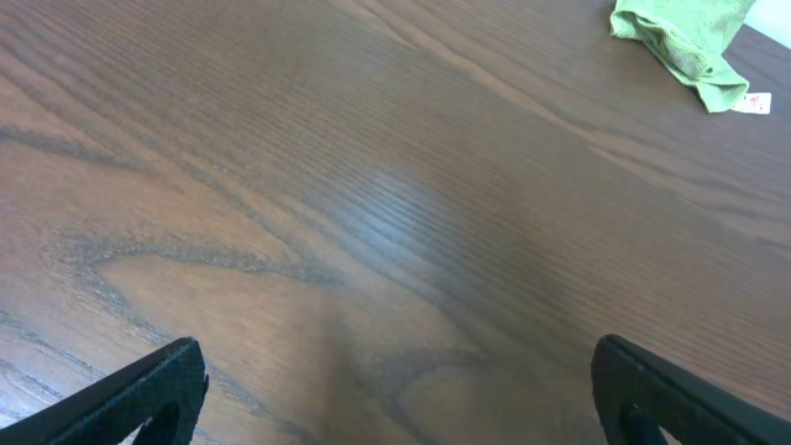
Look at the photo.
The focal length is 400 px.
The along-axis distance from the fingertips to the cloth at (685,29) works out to 32.1 centimeters.
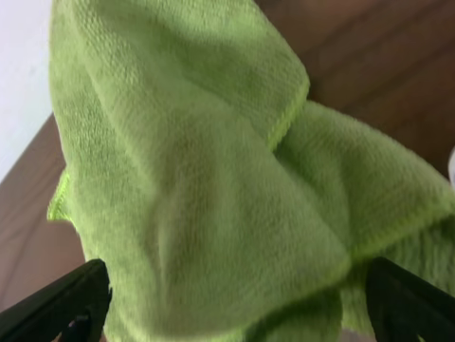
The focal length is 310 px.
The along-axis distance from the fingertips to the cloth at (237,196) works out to 1.0 centimeters.
